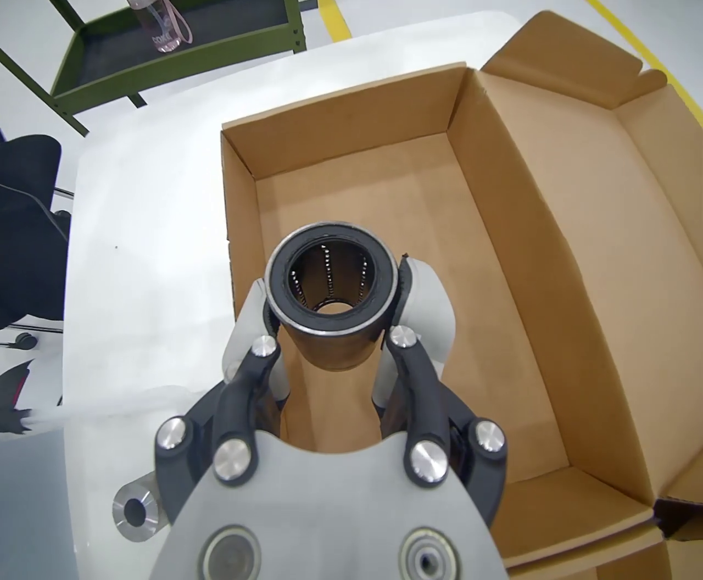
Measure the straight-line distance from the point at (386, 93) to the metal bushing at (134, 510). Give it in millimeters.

Around 353 mm.

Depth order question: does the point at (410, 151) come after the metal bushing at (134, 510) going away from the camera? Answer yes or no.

yes

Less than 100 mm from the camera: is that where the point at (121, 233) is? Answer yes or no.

no

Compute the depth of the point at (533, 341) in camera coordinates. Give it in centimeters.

Somewhere near 19.1 cm.

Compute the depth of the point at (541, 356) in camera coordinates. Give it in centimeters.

It's roughly 18.4 cm from the lens.

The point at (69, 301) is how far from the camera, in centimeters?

Maybe 26.3 cm.

